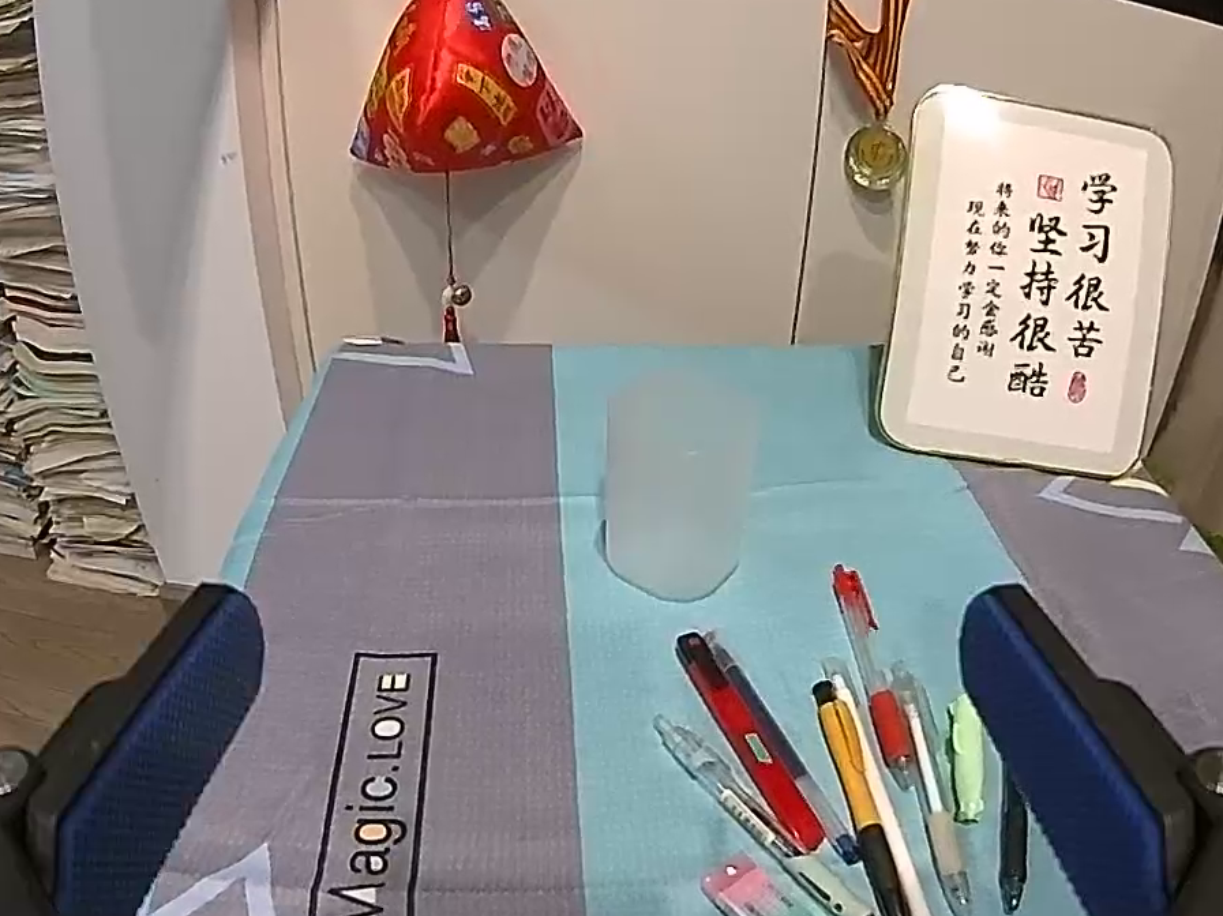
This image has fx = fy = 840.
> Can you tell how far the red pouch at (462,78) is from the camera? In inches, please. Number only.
24.2
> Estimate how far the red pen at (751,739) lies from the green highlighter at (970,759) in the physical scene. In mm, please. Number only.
96
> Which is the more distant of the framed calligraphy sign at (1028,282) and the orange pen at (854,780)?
framed calligraphy sign
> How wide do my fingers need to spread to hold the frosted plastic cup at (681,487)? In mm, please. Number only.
72
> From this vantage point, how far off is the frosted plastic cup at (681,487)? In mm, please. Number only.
377
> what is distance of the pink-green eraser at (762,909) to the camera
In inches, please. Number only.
9.8
